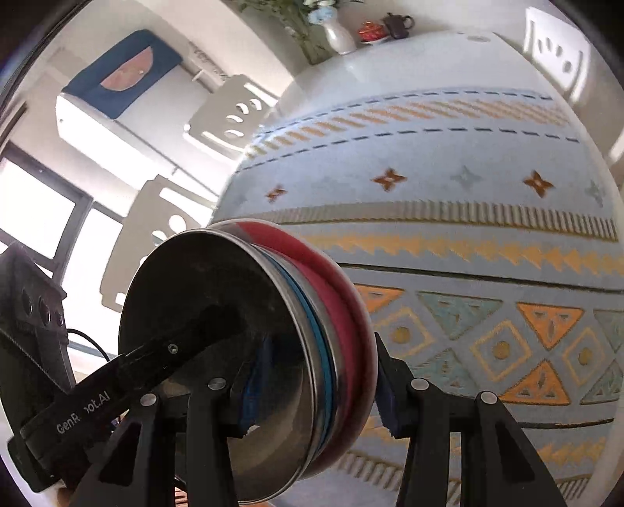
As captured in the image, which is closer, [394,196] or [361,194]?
[394,196]

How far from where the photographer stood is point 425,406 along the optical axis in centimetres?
6.3

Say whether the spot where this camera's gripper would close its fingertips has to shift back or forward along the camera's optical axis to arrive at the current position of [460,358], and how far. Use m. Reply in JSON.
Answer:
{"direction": "forward", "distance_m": 0.045}

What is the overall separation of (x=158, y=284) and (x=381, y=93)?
1.667 feet

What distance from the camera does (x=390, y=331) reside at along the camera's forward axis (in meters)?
0.219

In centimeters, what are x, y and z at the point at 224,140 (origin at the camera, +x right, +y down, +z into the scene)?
(-27.3, -40.9, 60.3)

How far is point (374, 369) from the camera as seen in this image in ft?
0.291

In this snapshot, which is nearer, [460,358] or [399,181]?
[460,358]

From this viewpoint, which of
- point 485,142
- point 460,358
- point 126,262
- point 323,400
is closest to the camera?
point 323,400

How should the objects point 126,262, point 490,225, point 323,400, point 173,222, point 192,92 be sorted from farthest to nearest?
point 192,92, point 173,222, point 126,262, point 490,225, point 323,400

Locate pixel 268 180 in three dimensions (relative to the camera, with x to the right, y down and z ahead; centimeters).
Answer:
(-8.9, -18.5, 42.9)

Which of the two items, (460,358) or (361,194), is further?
(361,194)

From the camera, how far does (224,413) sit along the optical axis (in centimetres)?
6.6

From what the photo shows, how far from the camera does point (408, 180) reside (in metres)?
0.269

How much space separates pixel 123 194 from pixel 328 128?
1.408 meters

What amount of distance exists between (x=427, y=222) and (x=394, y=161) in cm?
11.4

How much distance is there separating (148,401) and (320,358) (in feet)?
0.212

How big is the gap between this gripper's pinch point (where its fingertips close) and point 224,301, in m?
0.061

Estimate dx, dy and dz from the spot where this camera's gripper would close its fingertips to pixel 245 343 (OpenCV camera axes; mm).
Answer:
(-43, 4, 8)

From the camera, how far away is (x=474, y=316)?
7.10 inches

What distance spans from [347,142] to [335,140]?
0.091 ft

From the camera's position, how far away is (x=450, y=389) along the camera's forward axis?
0.554 ft

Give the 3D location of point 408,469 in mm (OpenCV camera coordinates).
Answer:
(24, 50, 44)

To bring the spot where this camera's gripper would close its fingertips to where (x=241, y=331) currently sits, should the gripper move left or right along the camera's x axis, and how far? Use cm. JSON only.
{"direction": "left", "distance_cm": 4.5}

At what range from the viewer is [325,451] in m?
0.084

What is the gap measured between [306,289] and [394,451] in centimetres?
19.1

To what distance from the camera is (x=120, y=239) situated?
1.430 ft
